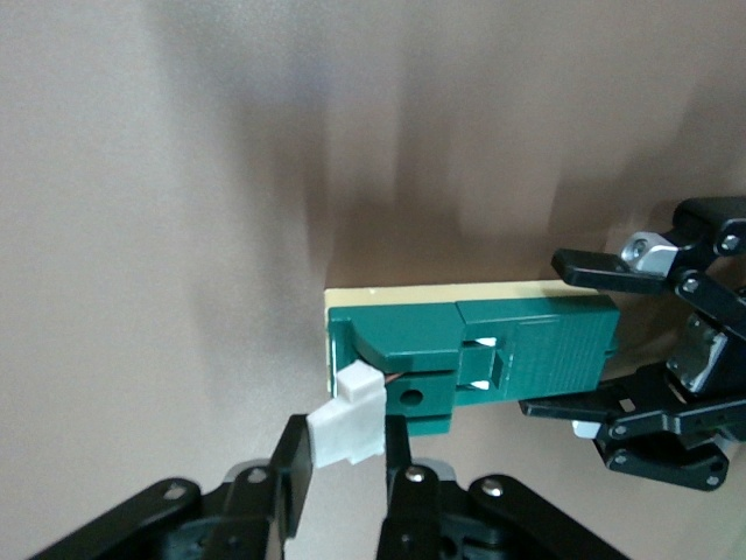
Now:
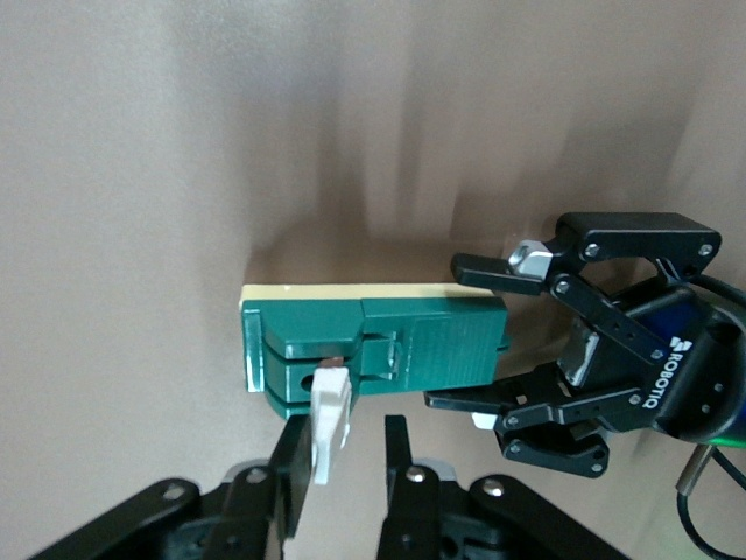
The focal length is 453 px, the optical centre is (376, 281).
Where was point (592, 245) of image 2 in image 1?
[730, 237]
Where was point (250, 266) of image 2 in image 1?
[330, 269]
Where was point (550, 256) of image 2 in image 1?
[676, 250]
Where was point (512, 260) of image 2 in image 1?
[625, 255]
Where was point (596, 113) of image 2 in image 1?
[723, 82]
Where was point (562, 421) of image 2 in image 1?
[678, 431]
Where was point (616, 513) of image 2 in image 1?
[710, 521]
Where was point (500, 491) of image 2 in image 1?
on the gripper
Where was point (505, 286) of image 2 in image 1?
[621, 285]
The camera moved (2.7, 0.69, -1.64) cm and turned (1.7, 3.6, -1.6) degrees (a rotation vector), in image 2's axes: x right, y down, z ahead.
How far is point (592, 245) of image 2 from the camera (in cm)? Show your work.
In image 1: (730, 237)
Lens distortion: small
With the camera's turn undone = (730, 237) rotated by (-1.7, -3.6, 1.6) degrees = (686, 261)
Parallax in x = 686 − 592 = 94 px
Pixels from centre = 686 − 376 = 310 px
Depth = (focal length × move right − pixels from centre × move ahead) / parallax = (453 × 2.7 − 310 × (-1.64)) / 94 = (1223.1 − (-508.4)) / 94 = 1731.5 / 94 = 18.4 cm
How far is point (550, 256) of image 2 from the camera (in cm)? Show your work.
In image 1: (676, 250)
Lens distortion: small
With the camera's turn undone = (676, 250) rotated by (-1.7, -3.6, 1.6) degrees = (637, 272)
Parallax in x = 637 − 550 = 87 px
Pixels from centre = 637 − 376 = 261 px
Depth = (focal length × move right − pixels from centre × move ahead) / parallax = (453 × 2.7 − 261 × (-1.64)) / 87 = (1223.1 − (-428.04)) / 87 = 1651.14 / 87 = 19.0 cm
